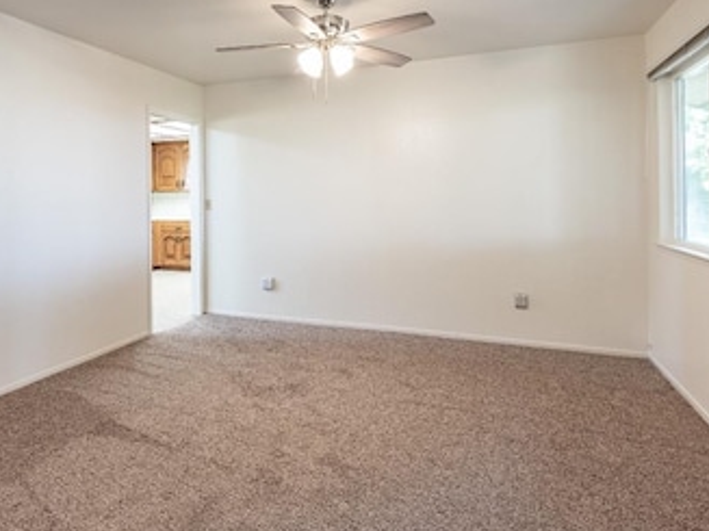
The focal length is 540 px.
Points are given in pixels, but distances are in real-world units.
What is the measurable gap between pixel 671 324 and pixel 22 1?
4.30m

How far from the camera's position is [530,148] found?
13.7 ft

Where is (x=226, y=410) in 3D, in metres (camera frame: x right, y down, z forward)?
(-0.72, 0.77, 2.96)

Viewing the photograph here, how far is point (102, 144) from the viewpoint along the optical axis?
3.78 metres

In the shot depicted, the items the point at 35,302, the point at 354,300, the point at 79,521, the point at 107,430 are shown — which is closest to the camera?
the point at 79,521

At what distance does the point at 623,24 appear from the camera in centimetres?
355

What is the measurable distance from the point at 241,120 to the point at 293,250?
4.38 ft

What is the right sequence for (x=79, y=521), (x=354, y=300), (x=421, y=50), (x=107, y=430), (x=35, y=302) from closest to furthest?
(x=79, y=521) < (x=107, y=430) < (x=35, y=302) < (x=421, y=50) < (x=354, y=300)

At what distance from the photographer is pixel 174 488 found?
218 centimetres

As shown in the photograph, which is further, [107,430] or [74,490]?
[107,430]

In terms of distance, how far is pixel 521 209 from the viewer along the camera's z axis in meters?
4.26

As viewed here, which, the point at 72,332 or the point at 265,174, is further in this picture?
the point at 265,174

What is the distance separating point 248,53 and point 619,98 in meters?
2.71

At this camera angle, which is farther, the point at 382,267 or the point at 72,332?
the point at 382,267

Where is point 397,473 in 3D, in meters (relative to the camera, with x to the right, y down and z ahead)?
(0.16, 0.85, 2.40)

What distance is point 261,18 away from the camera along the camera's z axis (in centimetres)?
306

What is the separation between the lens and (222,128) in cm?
495

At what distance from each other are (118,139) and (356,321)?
2.52 metres

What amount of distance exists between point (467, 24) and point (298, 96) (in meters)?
1.78

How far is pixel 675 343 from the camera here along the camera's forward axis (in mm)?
3575

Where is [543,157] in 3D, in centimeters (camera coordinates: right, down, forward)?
(139, -84, 415)

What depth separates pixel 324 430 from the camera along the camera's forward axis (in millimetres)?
2781

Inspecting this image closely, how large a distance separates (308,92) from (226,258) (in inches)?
70.2
